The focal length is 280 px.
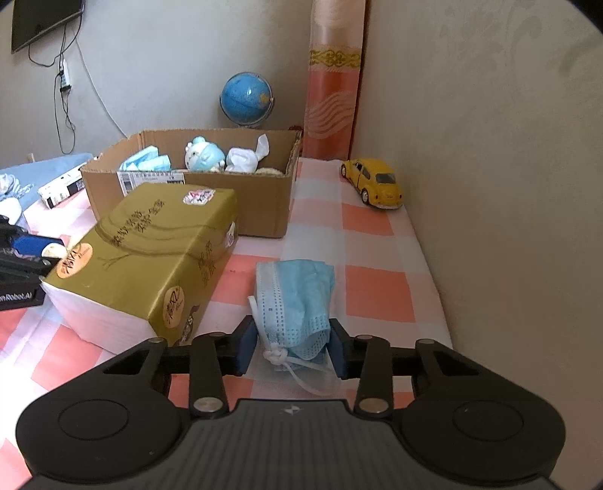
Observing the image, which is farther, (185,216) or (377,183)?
(377,183)

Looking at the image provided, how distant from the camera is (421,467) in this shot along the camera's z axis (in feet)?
0.12

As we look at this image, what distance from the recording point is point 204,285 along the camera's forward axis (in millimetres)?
186

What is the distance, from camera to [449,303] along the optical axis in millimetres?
203

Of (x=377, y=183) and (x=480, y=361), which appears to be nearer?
(x=480, y=361)

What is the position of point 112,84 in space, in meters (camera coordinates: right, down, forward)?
(-0.897, -0.870, 0.986)

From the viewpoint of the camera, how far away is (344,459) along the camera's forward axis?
0.04 meters

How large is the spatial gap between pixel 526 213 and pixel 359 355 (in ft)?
0.43

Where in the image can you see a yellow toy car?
(372, 187)

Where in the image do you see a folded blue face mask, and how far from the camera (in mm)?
[297, 297], 141 mm

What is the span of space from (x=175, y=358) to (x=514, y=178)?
20.5 cm

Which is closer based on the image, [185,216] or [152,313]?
[152,313]

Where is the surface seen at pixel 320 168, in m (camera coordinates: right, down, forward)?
(0.042, -0.135, 0.407)

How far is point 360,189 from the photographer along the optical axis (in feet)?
1.12

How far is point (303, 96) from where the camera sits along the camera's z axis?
106.1 centimetres

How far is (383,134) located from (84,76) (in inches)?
60.42

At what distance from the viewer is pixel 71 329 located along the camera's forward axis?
16.6cm

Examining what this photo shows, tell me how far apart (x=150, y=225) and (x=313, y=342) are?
5.03 inches

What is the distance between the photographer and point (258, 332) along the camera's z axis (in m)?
0.13
